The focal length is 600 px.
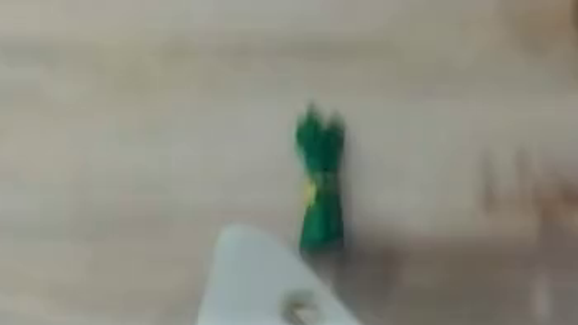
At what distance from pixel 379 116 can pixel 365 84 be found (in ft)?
0.095

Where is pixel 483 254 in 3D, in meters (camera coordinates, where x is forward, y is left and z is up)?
(0.406, -0.136, -0.065)

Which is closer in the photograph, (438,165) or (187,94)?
(438,165)

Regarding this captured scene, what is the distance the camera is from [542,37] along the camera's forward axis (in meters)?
0.456

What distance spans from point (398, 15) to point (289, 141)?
0.138m

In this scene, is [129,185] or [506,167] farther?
[129,185]

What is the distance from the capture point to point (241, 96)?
0.485 m

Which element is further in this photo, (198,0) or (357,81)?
(198,0)

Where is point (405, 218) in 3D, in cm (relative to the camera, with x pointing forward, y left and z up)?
(42.6, -8.4, -4.0)

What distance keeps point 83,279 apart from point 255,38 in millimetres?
225

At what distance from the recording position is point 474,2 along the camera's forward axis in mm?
478

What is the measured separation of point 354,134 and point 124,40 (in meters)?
0.209

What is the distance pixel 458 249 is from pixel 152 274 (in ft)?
0.716

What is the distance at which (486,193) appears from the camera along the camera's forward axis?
42.1 cm

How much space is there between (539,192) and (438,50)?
0.453ft

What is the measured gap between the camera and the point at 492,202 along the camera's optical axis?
0.417 metres

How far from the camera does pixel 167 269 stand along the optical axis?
0.445 metres

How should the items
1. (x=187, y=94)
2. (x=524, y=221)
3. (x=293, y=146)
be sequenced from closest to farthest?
1. (x=524, y=221)
2. (x=293, y=146)
3. (x=187, y=94)

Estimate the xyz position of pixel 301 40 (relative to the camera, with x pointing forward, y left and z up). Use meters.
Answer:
(0.493, -0.011, 0.099)

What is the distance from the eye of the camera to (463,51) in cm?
46.4

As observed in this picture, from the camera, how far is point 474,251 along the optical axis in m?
0.408

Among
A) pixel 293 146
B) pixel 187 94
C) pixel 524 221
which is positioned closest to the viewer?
pixel 524 221

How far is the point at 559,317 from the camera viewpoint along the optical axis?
1.254 feet
